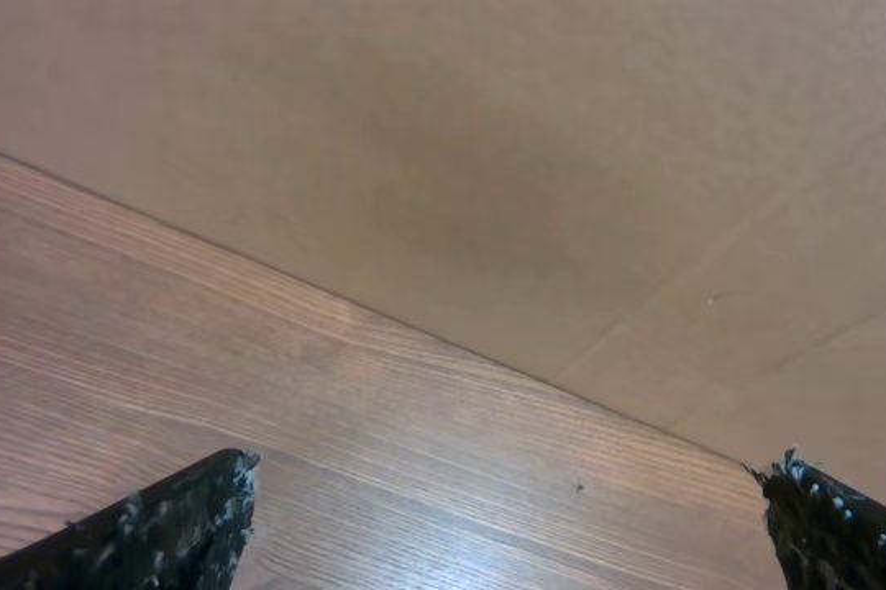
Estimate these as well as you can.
* **the plain brown board seen at x=657, y=194 depth along approach from the fingertips:** 28.2 centimeters
* **sideways offset of the plain brown board seen at x=657, y=194 from fingertips:** 9.3 centimeters right
